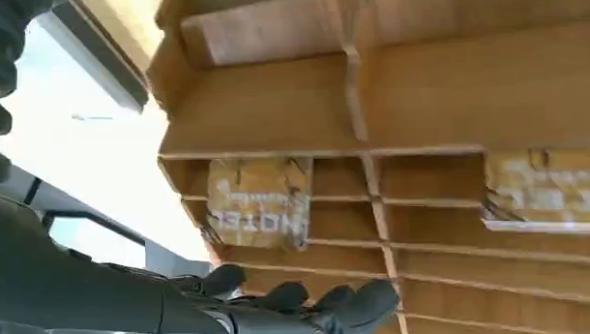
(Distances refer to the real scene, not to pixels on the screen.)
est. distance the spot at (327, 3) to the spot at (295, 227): 92 millimeters
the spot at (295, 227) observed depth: 176 millimeters
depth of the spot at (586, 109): 128 millimeters
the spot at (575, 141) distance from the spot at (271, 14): 123 millimeters
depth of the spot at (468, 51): 158 millimeters
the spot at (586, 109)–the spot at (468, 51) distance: 46 millimeters
